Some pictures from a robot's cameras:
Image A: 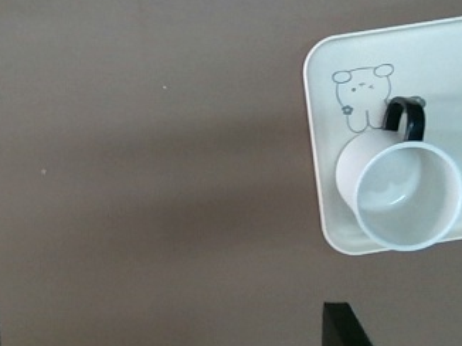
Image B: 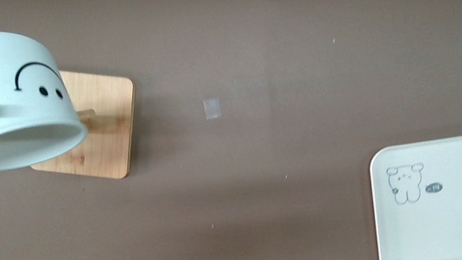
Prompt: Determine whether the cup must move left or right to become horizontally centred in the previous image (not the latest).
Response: left

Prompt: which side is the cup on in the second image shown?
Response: left

